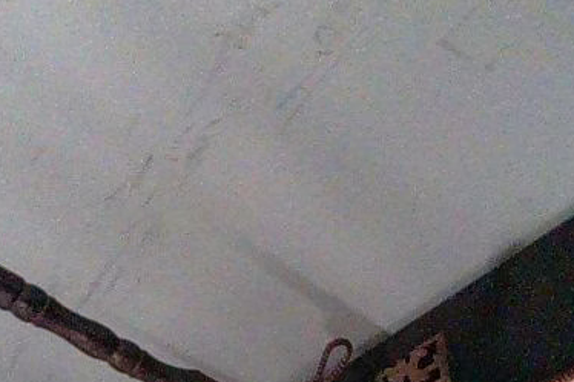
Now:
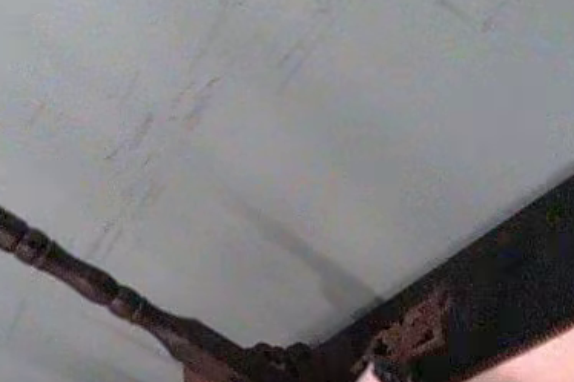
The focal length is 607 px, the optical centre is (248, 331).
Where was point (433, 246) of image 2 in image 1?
[438, 281]
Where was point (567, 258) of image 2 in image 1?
out of view
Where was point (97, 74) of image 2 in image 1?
[96, 117]
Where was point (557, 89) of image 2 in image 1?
[563, 128]
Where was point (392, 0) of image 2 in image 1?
[393, 43]
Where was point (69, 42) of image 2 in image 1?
[68, 86]
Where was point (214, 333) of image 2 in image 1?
out of view
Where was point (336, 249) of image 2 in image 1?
[340, 285]
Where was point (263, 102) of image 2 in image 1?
[264, 142]
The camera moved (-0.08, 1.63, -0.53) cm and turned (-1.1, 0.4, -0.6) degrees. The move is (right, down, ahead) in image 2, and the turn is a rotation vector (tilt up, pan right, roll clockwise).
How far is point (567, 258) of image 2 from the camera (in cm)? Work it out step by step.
Same point in image 1: out of view, so can't triangulate
Depth by eye ≈ 28.7 cm
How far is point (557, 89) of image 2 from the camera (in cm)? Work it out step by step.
Same point in image 1: (563, 128)
Lens distortion: small
Without the rotation = (563, 128) rotated by (1.1, -0.4, 0.6) degrees = (562, 119)
Disparity in y = 119 - 89 = 30 px
Pixels from centre = 119 - 331 = -212 px
Depth = (focal length * move down - pixels from centre * move ahead) / disparity = (607 * 1.63 - (-212) * (-0.53)) / 30 = (989.41 - 112.36) / 30 = 877.05 / 30 = 29.2 cm
